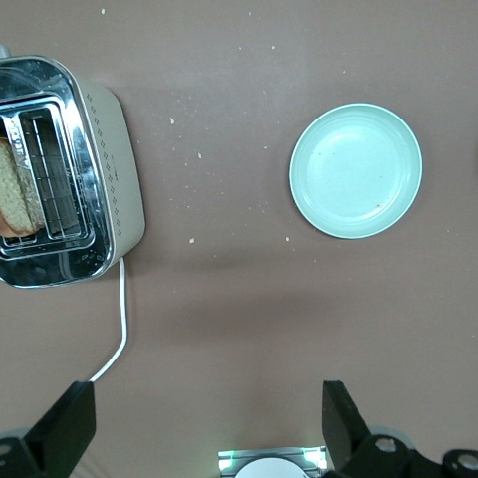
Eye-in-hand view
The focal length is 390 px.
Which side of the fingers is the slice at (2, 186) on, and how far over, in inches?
Left: 8.9 inches
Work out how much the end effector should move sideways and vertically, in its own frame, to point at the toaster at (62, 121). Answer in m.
Left: 0.171 metres and up: 0.168 metres
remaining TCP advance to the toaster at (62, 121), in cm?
About 25.4 centimetres
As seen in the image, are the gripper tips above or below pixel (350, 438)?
Above
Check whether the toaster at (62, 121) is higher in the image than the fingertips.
Yes
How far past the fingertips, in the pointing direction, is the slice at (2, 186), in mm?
About 236 millimetres
